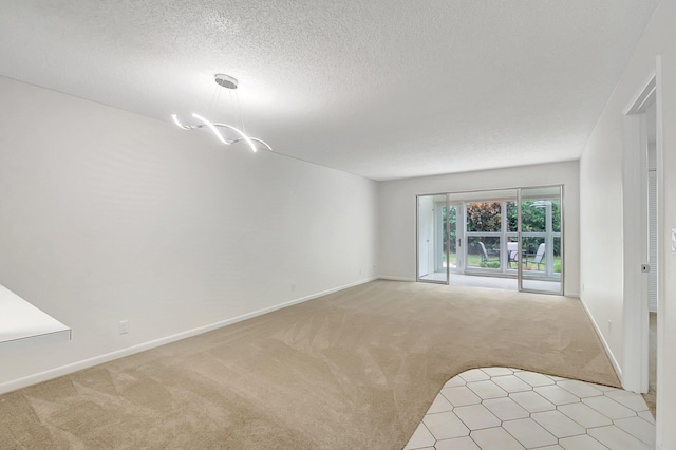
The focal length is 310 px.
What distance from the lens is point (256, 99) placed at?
2.98 m

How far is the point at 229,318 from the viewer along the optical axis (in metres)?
4.20

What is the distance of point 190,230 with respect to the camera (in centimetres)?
378

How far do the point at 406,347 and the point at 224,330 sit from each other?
7.45 feet

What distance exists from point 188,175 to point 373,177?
14.8 ft

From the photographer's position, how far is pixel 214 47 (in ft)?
6.89

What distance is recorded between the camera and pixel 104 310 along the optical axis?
3.03 meters

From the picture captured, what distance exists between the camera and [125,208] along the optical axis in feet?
10.5

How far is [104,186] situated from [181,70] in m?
1.51

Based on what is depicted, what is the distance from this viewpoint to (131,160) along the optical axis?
325 centimetres

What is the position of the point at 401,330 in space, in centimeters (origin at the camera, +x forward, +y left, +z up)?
(391, -81, -133)

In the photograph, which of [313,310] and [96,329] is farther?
[313,310]

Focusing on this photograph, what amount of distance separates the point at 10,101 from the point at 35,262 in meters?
1.34

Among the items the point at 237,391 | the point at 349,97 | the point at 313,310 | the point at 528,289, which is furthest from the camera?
the point at 528,289

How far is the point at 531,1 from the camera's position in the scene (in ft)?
5.51

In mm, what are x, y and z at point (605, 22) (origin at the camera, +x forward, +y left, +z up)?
(1845, -1594, 1204)

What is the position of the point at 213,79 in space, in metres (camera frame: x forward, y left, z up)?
(2.57, 1.03, 1.20)

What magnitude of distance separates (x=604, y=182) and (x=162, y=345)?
16.3 feet

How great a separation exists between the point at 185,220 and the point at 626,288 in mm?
4273

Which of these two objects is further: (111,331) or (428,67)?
(111,331)

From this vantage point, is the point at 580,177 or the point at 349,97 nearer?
the point at 349,97

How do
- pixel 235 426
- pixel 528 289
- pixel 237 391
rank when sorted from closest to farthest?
pixel 235 426 < pixel 237 391 < pixel 528 289

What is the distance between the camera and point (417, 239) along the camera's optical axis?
7.39m
